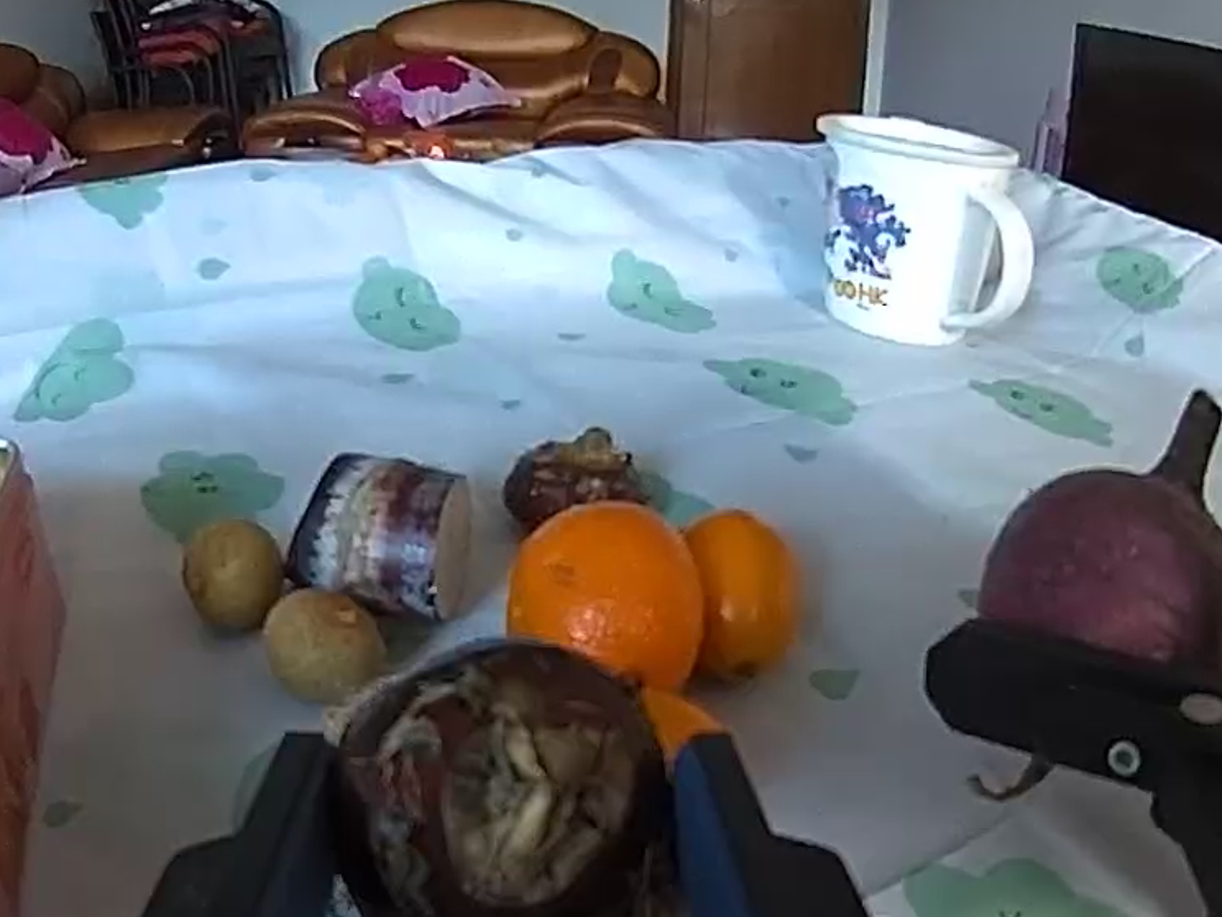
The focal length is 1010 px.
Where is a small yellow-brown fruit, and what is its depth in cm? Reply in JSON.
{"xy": [329, 646], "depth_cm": 21.3}
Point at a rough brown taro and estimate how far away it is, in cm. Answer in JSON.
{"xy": [501, 802], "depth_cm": 10.2}
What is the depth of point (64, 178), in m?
2.69
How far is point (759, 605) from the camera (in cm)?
21.8
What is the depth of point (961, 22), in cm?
303.8
